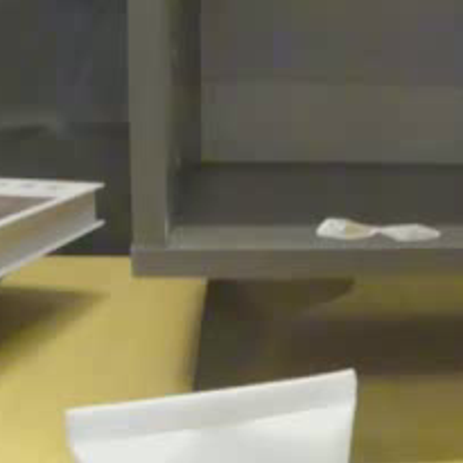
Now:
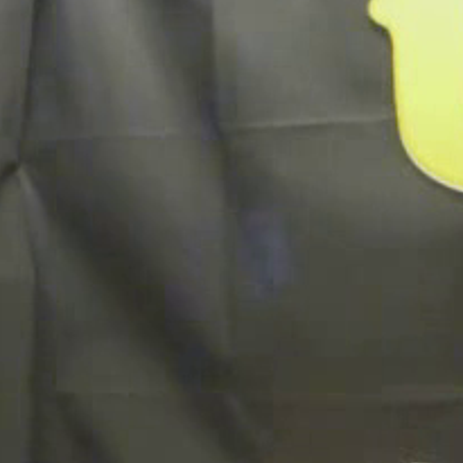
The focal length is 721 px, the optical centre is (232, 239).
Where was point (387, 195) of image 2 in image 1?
out of view
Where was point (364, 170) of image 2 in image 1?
out of view
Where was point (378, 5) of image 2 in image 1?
out of view
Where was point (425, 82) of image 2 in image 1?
out of view
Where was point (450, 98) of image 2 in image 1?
out of view
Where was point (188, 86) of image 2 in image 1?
out of view
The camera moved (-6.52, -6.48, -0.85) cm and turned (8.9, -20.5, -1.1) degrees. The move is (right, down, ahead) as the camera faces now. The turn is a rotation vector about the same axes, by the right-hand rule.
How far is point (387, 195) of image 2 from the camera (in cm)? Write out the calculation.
Same point in image 1: out of view, so can't triangulate
Estimated depth ≈ 25.0 cm
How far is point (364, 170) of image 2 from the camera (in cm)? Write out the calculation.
Same point in image 1: out of view, so can't triangulate
Estimated depth ≈ 25.2 cm
